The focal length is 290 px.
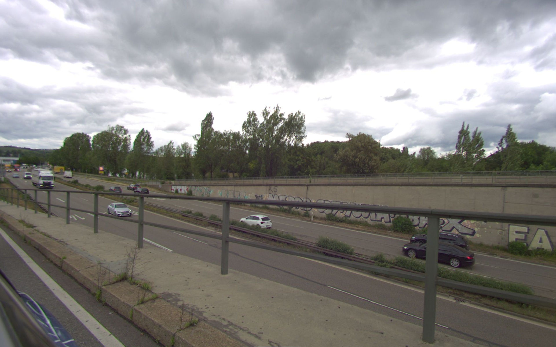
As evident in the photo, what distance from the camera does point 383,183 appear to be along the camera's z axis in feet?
132

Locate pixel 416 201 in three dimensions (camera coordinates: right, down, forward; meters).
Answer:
(15.47, 3.05, 31.29)

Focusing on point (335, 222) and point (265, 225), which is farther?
point (335, 222)

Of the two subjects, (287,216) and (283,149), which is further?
(283,149)

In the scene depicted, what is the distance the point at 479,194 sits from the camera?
27616 mm

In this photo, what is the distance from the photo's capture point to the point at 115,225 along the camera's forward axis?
3082 cm

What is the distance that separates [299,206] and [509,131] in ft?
91.4

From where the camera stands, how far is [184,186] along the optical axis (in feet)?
210

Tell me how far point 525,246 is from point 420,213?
8.72 meters

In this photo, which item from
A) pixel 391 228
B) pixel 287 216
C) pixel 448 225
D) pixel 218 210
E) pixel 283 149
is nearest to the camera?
pixel 448 225

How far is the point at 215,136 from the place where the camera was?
74.7 meters

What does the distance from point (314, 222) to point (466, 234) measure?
16180 millimetres

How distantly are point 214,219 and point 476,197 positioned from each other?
2639 centimetres

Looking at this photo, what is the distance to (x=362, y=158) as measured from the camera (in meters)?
44.7

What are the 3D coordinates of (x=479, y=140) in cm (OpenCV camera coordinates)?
(2983, -452, 4196)

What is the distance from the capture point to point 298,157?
54.5 meters

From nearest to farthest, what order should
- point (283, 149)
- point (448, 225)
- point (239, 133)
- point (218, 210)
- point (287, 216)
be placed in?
point (448, 225) → point (287, 216) → point (218, 210) → point (283, 149) → point (239, 133)

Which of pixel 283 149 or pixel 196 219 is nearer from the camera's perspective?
pixel 196 219

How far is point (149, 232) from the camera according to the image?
1114 inches

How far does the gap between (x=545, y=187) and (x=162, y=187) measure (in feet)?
226

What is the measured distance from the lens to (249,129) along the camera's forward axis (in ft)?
219

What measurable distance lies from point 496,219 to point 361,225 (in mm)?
13094

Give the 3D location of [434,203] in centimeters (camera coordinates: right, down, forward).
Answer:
(1678, 311, 3011)
